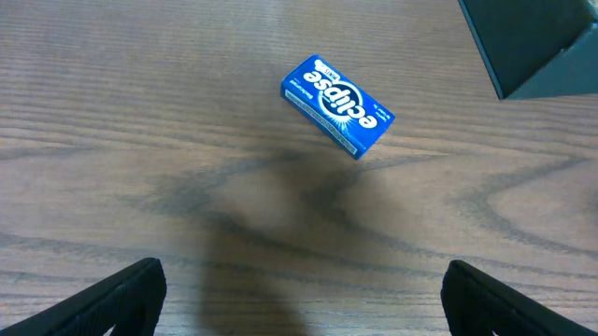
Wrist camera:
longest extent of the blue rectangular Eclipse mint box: 7.6 centimeters
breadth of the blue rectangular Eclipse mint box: 3.9 centimeters
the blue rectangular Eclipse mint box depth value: 21.0 centimeters
